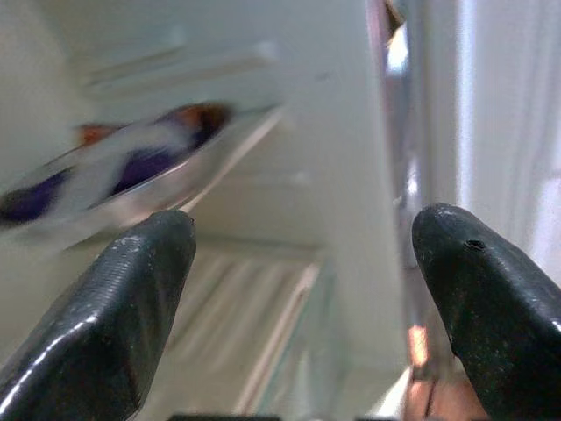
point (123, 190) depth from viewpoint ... 18.3 cm
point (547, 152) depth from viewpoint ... 22.5 cm
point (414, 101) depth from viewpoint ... 29.4 cm
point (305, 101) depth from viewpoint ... 32.4 cm
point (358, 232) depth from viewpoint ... 39.3 cm
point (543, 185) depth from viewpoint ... 23.9 cm
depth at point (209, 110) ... 27.3 cm
